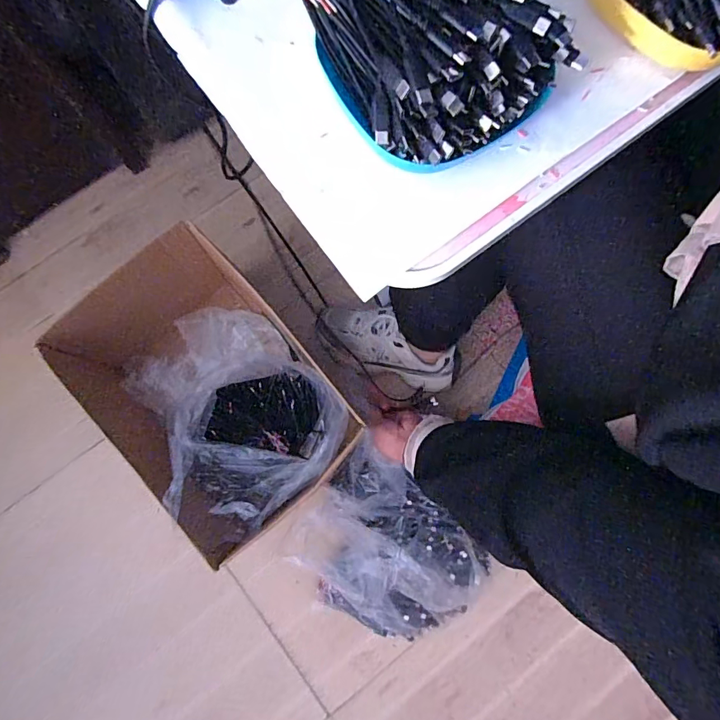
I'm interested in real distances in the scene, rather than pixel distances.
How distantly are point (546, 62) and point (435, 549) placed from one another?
62.0cm

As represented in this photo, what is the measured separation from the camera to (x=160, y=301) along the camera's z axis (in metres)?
0.69

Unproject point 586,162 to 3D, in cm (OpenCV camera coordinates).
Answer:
(15.7, -13.7, 30.6)

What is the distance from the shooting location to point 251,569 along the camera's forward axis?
771mm

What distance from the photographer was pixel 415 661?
0.75 m

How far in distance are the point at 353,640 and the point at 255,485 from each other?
1.213 feet

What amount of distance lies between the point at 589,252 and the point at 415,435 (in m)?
0.27

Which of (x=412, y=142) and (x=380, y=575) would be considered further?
(x=380, y=575)

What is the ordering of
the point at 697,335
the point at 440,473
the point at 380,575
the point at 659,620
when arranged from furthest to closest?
the point at 380,575, the point at 440,473, the point at 697,335, the point at 659,620

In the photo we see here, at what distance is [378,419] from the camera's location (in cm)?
63.1

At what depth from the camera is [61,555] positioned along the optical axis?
0.78 m

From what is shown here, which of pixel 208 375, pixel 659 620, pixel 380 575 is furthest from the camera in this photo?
pixel 208 375

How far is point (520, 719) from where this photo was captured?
71.1 centimetres

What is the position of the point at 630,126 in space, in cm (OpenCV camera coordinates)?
(19.0, -16.4, 31.0)

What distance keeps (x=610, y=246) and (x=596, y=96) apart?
0.15 meters

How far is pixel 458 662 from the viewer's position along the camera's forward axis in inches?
29.16

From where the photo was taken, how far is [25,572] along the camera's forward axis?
2.504 feet

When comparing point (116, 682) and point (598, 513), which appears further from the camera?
point (116, 682)

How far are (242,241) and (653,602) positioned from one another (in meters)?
0.84

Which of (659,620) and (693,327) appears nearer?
(659,620)

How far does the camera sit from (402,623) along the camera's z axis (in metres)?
0.66

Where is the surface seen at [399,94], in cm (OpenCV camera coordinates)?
(2.2, -14.8, 24.6)

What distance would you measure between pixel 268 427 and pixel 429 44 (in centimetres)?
57.2
